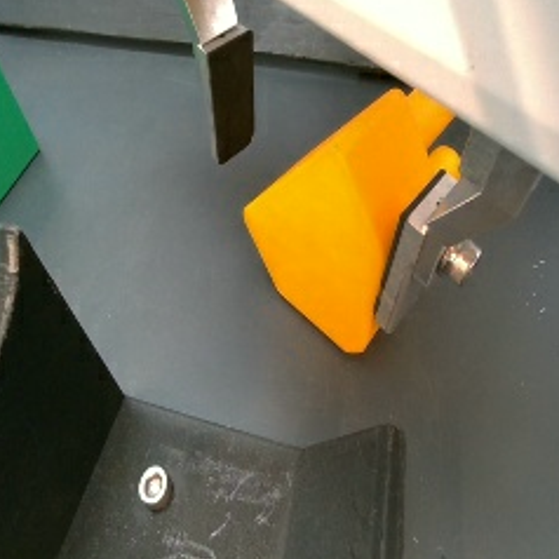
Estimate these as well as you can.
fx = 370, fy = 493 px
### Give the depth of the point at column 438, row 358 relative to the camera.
That's 15.2 centimetres.

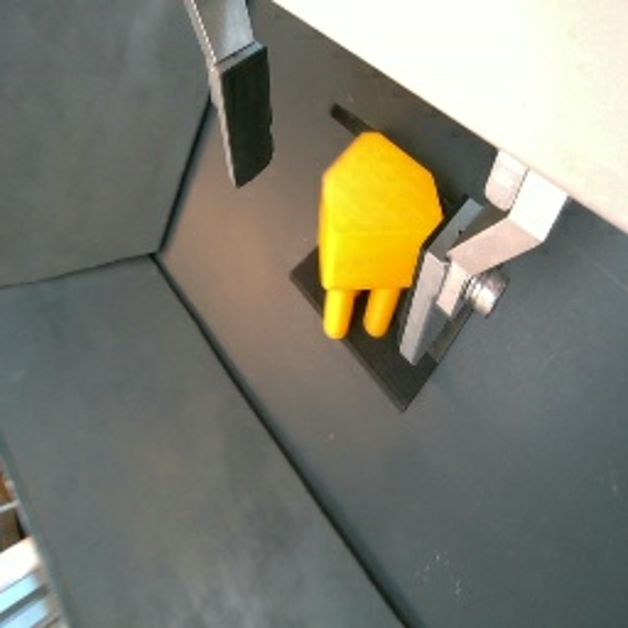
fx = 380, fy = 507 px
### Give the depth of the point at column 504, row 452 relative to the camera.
That's 27.1 centimetres.

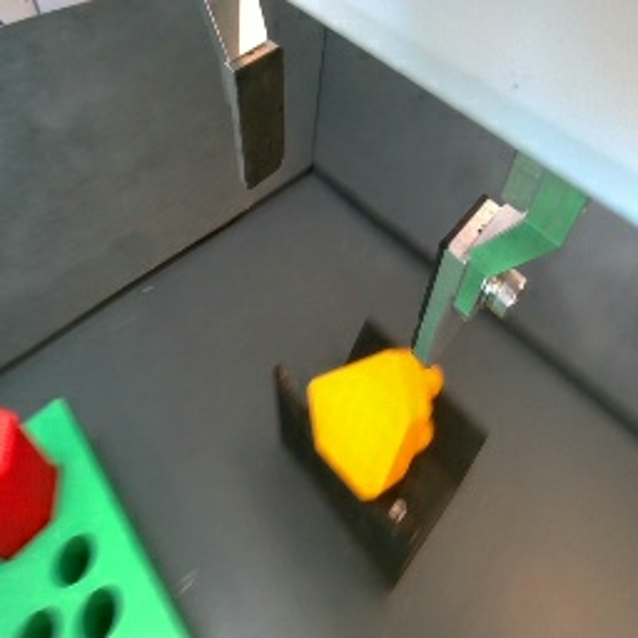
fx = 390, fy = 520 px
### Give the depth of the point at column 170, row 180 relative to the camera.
That's 42.6 centimetres.

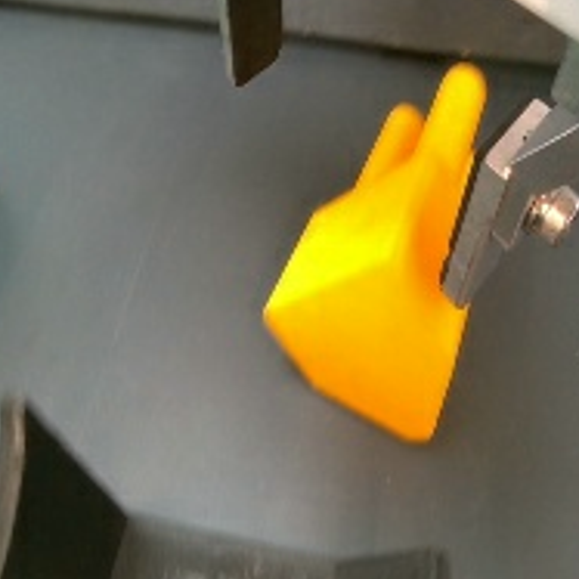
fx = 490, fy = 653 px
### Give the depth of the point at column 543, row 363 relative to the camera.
That's 18.7 centimetres.

